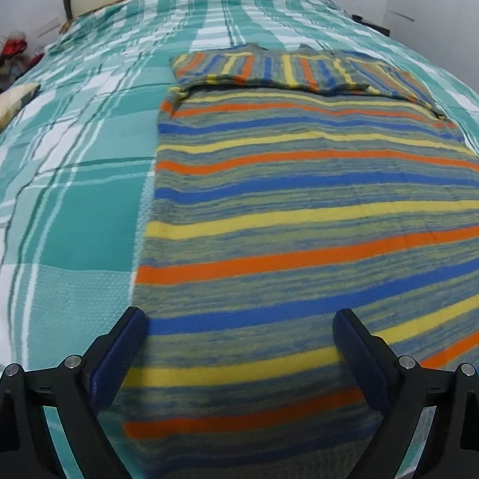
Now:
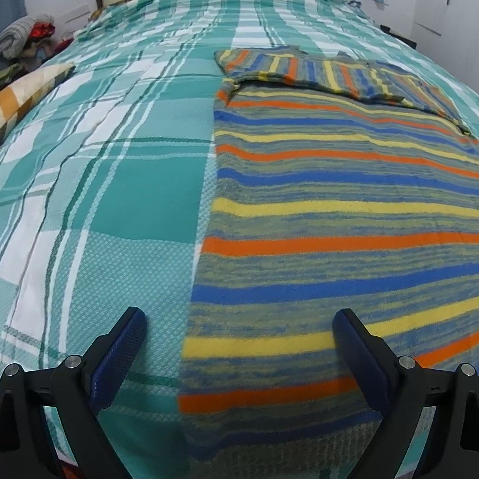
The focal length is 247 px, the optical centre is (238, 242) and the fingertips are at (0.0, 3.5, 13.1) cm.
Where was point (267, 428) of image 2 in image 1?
[211, 454]
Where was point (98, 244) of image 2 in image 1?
[47, 277]
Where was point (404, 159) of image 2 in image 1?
[366, 154]
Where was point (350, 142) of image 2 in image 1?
[302, 141]
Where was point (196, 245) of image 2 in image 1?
[133, 273]
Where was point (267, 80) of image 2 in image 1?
[217, 83]
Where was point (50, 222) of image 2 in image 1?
[9, 255]
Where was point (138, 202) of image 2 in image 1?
[81, 231]
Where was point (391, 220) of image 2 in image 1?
[344, 227]
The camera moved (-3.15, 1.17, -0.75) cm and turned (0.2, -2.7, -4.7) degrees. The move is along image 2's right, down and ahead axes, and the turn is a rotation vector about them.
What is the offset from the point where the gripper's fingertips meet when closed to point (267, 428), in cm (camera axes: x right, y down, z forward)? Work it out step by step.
Same point in image 1: (211, 454)
Lens distortion: too large to triangulate
Depth ≈ 9.3 cm
Right of the camera ≈ 1.4 cm
Down from the camera ≈ 9.0 cm
From the fingertips = (right, down, depth) - fingertips = (1.4, 9.0, 9.3) - (0.0, 3.5, 13.1) = (1.4, 5.5, -3.8) cm
Is that point where the fingertips would close? no
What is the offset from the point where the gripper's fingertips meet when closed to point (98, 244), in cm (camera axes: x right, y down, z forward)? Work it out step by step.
Same point in image 1: (47, 277)
Lens distortion: too large to triangulate
Depth ≈ 13.6 cm
Right of the camera ≈ -8.8 cm
Down from the camera ≈ 0.2 cm
From the fingertips = (right, down, depth) - fingertips = (-8.8, 0.2, 13.6) - (0.0, 3.5, 13.1) = (-8.8, -3.3, 0.5) cm
Is that point where the fingertips would close? no
